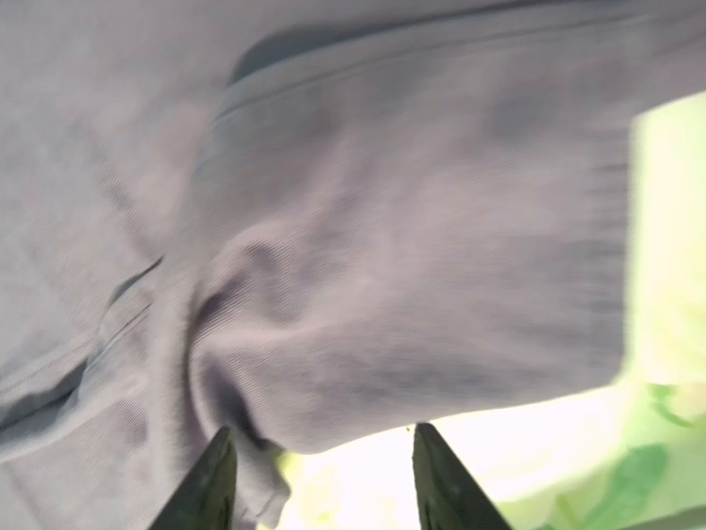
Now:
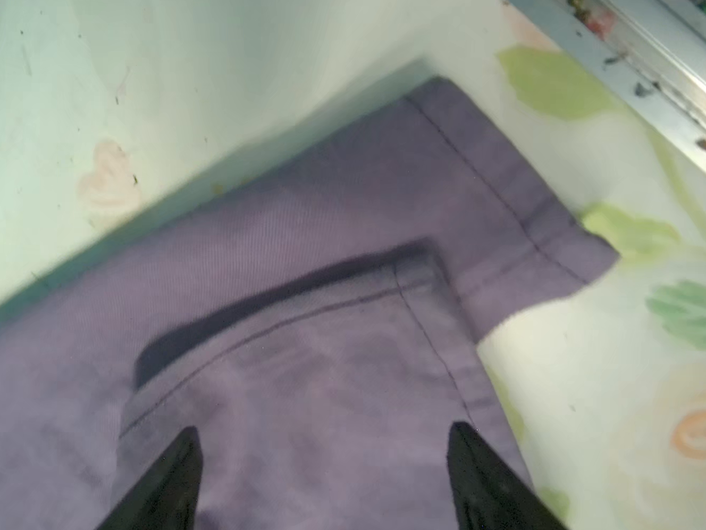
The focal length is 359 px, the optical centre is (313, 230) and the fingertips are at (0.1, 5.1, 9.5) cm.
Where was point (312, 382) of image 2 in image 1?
[448, 122]
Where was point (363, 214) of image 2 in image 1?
out of view
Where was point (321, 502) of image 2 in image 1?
[393, 265]
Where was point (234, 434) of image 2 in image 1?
[335, 166]
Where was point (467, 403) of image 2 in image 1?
[608, 165]
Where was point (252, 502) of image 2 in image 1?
[326, 244]
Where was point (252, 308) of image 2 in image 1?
[414, 20]
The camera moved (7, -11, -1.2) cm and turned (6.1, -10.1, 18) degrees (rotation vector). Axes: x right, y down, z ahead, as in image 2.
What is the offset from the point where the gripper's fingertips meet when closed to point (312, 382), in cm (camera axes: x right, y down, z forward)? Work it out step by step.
Same point in image 1: (448, 122)
Lens distortion: small
Corrected for the turn = (448, 122) rotated by (-6.1, 10.1, -18) degrees = (482, 108)
Disparity in y = 108 − 382 = -274 px
Pixels from centre = 108 − 230 = -122 px
Depth = (focal length × move down − pixels from centre × move ahead) / disparity = (359 × (-11) − (-122) × (-1.2)) / (-274) = (-3949 − 146.4) / (-274) = -4095.4 / (-274) = 14.9 cm
Right of the camera ≈ -0.1 cm
Down from the camera ≈ 5.9 cm
Offset = (right, down, depth) − fingertips = (-0.1, 5.9, 14.9) − (0.1, 5.1, 9.5) = (-0.2, 0.8, 5.4) cm
Would the fingertips close on that exact spot? no
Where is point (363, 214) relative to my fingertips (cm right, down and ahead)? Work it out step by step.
Same point in image 1: out of view, so can't triangulate
Depth by eye ≈ 14.6 cm
Right of the camera = (x − centre x) × depth / focal length = (363 − 313) × 14.6 / 359 = 2.0 cm
Down from the camera = (y − centre y) × depth / focal length = (214 − 230) × 14.6 / 359 = -0.7 cm
Offset = (right, down, depth) − fingertips = (2.0, -0.7, 14.6) − (0.1, 5.1, 9.5) = (1.9, -5.8, 5.1) cm
Would the fingertips close on that exact spot? no
